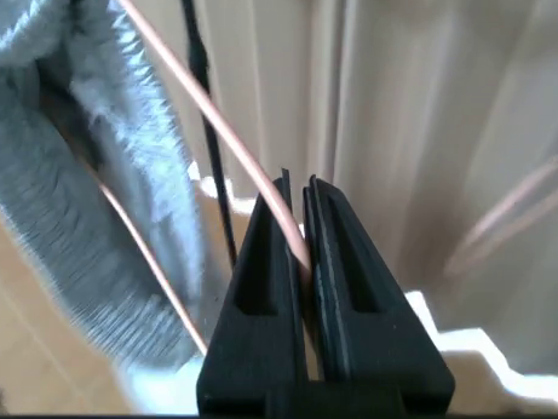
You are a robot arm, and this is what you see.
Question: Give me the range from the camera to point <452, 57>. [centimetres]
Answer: ~60.1 cm

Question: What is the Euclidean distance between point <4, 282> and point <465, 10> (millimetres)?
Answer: ~1507 mm

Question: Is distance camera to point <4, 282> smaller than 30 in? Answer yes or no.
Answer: No

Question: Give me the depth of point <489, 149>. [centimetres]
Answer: ~68.2 cm

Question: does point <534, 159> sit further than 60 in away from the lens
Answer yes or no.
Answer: No

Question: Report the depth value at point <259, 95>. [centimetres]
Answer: ~89.9 cm

